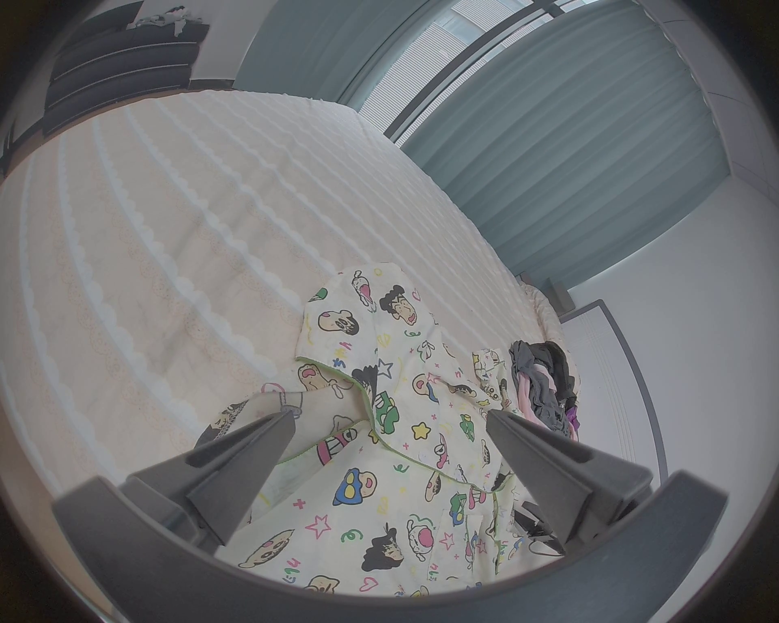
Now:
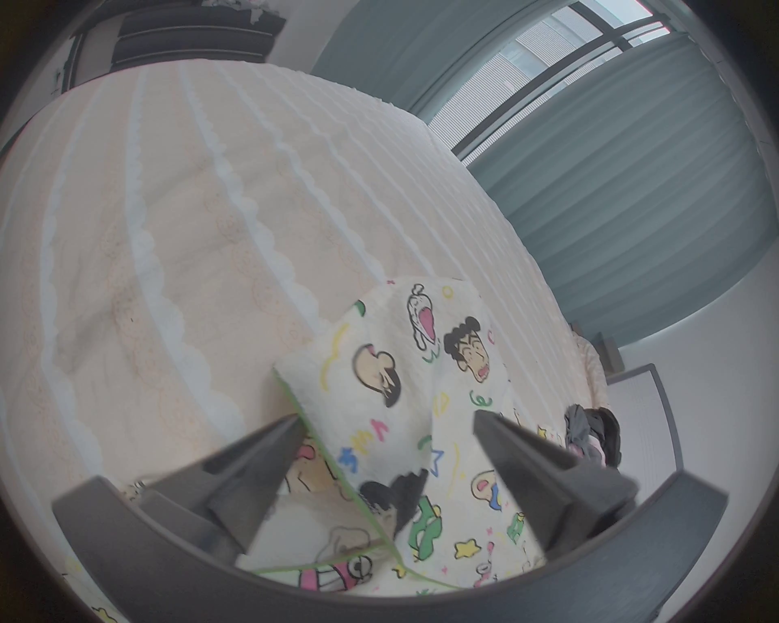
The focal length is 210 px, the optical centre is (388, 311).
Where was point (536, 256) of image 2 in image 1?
[478, 219]
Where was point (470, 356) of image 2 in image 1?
[400, 309]
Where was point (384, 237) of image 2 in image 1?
[331, 243]
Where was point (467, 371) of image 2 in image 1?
[399, 319]
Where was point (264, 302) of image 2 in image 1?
[270, 302]
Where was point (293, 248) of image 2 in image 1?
[276, 267]
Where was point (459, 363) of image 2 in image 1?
[393, 314]
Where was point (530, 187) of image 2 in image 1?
[465, 157]
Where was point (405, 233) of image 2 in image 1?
[345, 236]
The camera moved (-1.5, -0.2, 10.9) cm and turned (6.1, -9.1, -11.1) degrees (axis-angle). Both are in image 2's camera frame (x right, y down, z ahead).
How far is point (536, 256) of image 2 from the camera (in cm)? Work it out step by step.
In image 1: (478, 219)
Lens distortion: too large to triangulate
Depth by eye ≈ 116.3 cm
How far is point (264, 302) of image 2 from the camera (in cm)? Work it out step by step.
In image 1: (270, 302)
Lens distortion: too large to triangulate
Depth by eye ≈ 11.5 cm
